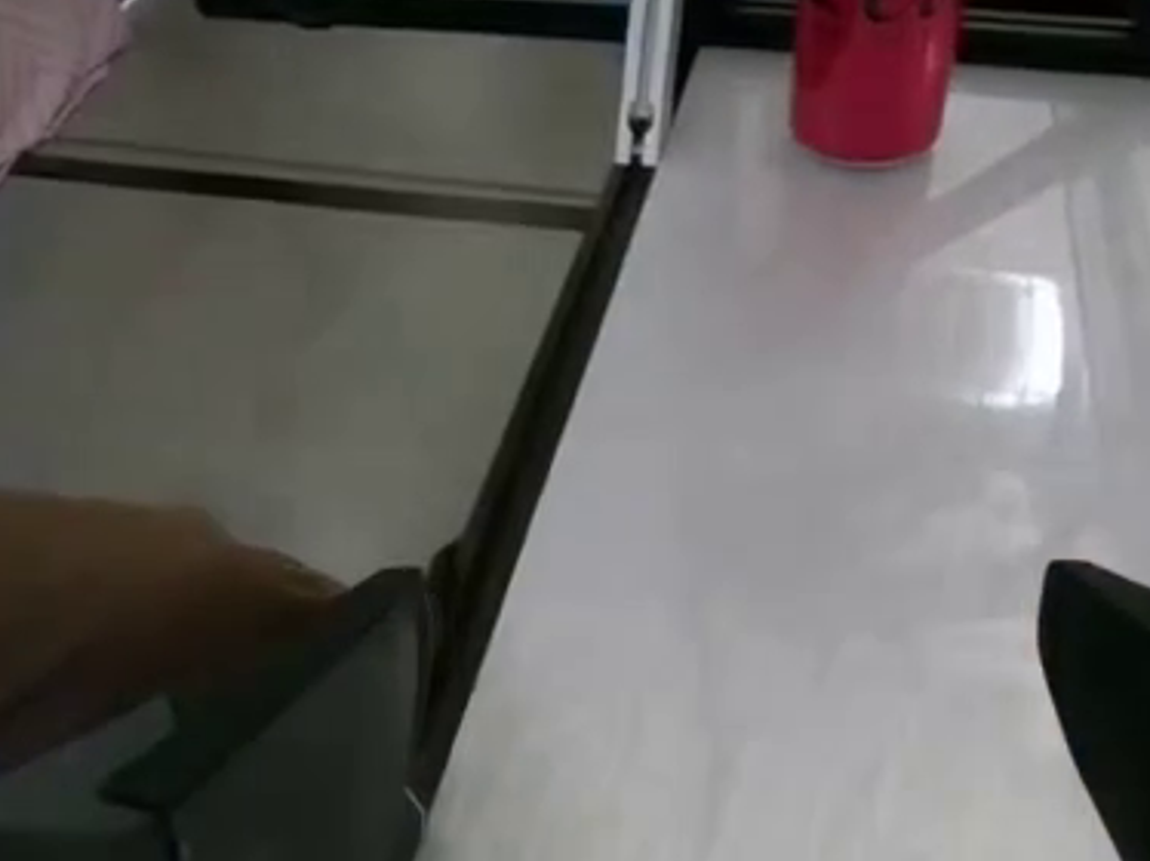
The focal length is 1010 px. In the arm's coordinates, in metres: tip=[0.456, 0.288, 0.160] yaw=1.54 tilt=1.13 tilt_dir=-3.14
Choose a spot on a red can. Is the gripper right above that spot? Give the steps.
Red can: pixel (877, 29)
Going straight down, the gripper lands: below the image
Offset right in the image ≈ 0.072 m
Offset up in the image ≈ 0.317 m
Image right, in the arm's axes = (cos(yaw), sin(yaw)) = (cos(1.54), sin(1.54)) = (0.031, 1.000)
Image up, in the arm's axes = (-sin(yaw), cos(yaw)) = (-1.000, 0.031)
Move = offset right × image right + offset up × image up = 0.072 × (0.031, 1.000) + 0.317 × (-1.000, 0.031) = (-0.315, 0.082) m
Target = tip + move = (0.456, 0.288) + (-0.315, 0.082) = (0.141, 0.370) m
Distance to move = √((-0.315)² + 0.082²) = 0.325 m
Lined up (within 0.02 m)? 0.325 ≥ 0.02, so no
